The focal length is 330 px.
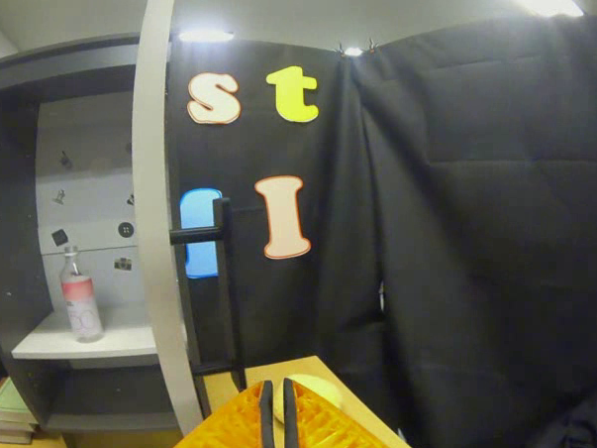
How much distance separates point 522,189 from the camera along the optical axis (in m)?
0.72

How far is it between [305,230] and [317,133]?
423mm

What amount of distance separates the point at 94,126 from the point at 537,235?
116.3 cm

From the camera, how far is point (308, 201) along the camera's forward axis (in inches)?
43.99

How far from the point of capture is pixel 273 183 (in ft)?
3.48

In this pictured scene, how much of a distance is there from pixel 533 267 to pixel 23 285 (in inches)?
51.18

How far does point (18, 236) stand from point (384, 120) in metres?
1.21

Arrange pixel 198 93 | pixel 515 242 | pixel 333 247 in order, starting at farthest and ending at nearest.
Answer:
pixel 333 247
pixel 198 93
pixel 515 242

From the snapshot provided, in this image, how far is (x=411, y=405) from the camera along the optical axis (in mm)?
938

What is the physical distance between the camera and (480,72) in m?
0.79

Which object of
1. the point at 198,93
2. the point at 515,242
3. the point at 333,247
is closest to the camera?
the point at 515,242

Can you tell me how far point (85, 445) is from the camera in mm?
423

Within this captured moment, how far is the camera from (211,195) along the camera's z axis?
3.097 ft

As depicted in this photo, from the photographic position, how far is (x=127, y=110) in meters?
0.62

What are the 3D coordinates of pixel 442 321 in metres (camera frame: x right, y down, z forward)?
(0.478, 0.348, 0.909)

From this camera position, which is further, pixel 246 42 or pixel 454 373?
pixel 246 42

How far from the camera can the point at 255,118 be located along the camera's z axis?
104.3 cm

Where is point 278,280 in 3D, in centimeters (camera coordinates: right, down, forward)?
(-6.7, 21.7, 105.7)

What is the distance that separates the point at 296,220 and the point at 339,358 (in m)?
0.63

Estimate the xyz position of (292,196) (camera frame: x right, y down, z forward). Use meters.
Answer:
(-0.020, -0.108, 1.090)

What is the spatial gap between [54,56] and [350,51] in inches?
49.41

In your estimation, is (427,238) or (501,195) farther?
(427,238)

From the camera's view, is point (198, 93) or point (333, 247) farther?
point (333, 247)
